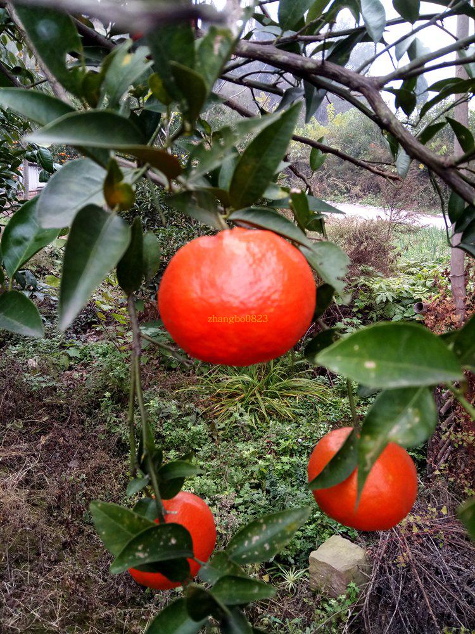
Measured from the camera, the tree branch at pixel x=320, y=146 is 26.2 in away.
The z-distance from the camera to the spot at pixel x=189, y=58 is 17.1 in.
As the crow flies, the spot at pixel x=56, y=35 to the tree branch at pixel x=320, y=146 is 11.5 in.
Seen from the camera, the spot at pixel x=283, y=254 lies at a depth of 18.6 in.
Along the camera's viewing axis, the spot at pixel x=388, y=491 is 20.8 in out.
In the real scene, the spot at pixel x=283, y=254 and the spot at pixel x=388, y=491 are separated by 8.4 in, point to point.
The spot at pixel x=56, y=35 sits 18.5 in from the camera.
